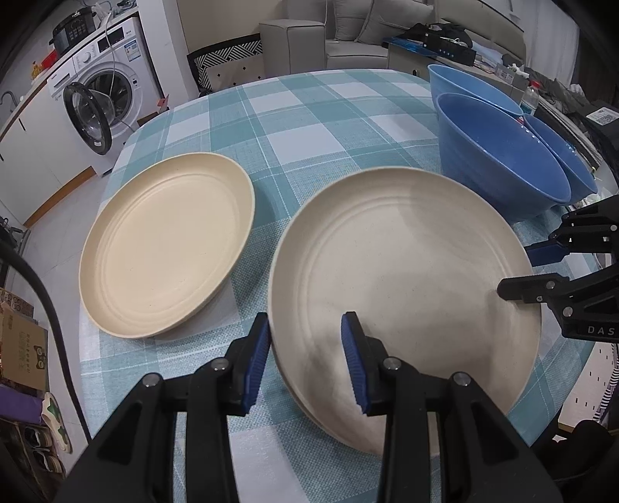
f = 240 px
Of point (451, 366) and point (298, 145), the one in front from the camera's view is point (451, 366).
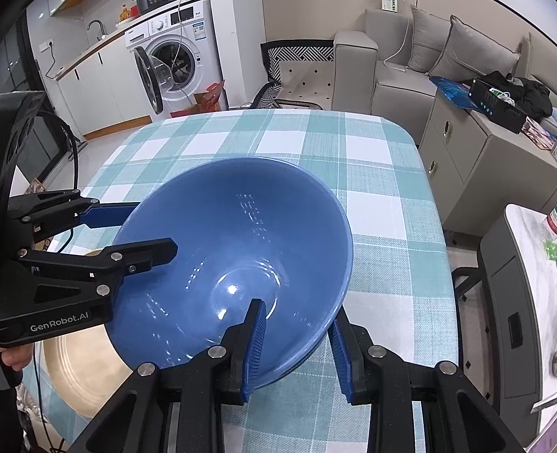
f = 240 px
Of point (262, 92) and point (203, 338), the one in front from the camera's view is point (203, 338).
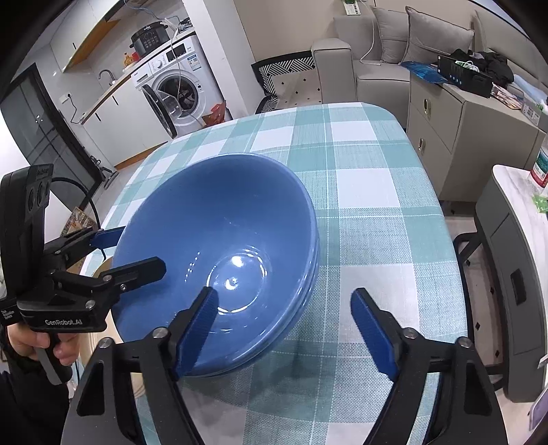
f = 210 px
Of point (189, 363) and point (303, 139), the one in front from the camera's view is point (189, 363).
